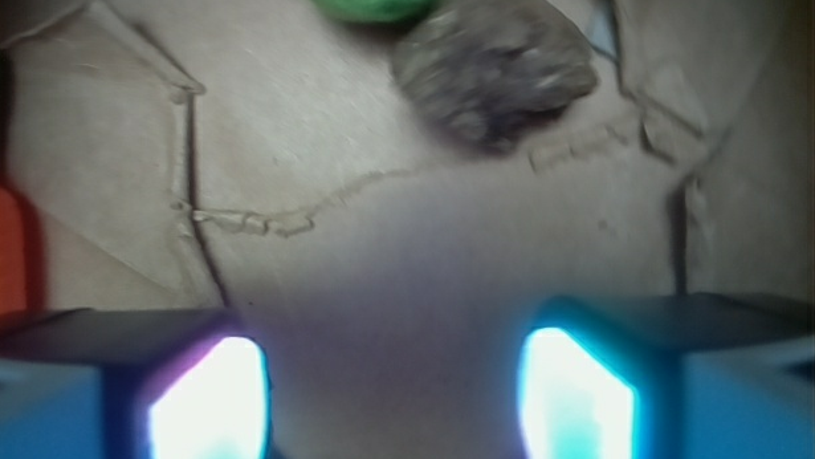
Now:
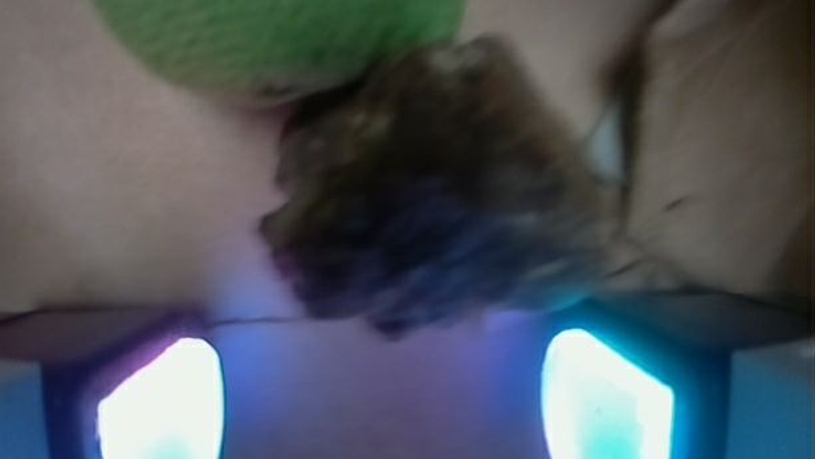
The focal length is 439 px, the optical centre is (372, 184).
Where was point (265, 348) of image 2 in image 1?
[391, 185]
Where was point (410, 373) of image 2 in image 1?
[484, 194]
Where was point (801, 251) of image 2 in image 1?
[765, 92]
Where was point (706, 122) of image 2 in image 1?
[669, 8]
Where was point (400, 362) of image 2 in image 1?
[477, 188]
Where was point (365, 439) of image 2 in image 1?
[459, 241]
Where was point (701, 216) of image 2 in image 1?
[676, 72]
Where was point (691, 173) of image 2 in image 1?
[662, 43]
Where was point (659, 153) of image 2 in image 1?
[636, 31]
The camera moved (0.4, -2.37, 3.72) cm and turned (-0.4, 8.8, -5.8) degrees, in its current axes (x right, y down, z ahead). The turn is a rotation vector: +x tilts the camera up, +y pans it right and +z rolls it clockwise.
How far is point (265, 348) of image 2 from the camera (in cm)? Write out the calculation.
Same point in image 1: (391, 185)
Lens distortion: small
Corrected for the turn = (391, 185) rotated by (0.4, -8.8, 5.8) degrees = (323, 180)
Parallax in y = 180 - 348 = -168 px
Pixels from centre = 180 - 184 = -4 px
Depth = (focal length * move down - pixels from centre * move ahead) / parallax = (439 * (-2.37) - (-4) * 3.72) / (-168) = (-1040.43 - (-14.88)) / (-168) = -1025.55 / (-168) = 6.1 cm
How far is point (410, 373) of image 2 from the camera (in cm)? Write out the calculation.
Same point in image 1: (484, 194)
Lens distortion: small
Corrected for the turn = (484, 194) rotated by (0.4, -8.8, 5.8) degrees = (413, 198)
Parallax in y = 198 - 373 = -175 px
Pixels from centre = 198 - 184 = 14 px
Depth = (focal length * move down - pixels from centre * move ahead) / parallax = (439 * (-2.37) - 14 * 3.72) / (-175) = (-1040.43 - 52.08) / (-175) = -1092.51 / (-175) = 6.2 cm
